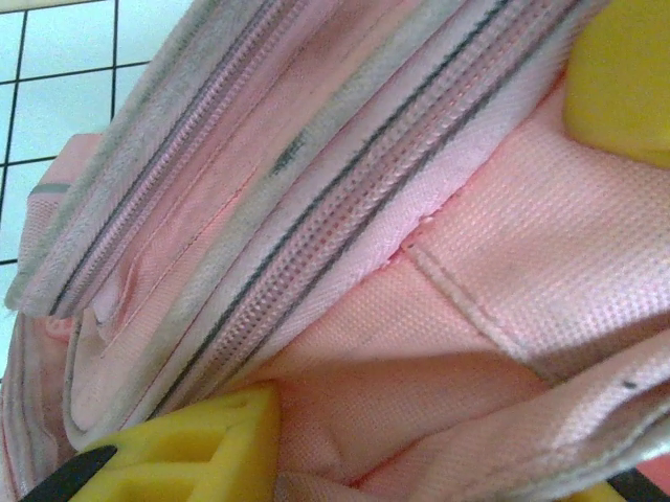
* **lateral correction for the bag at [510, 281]:** right
* **Tool tip up/down in camera frame to the bag:** up
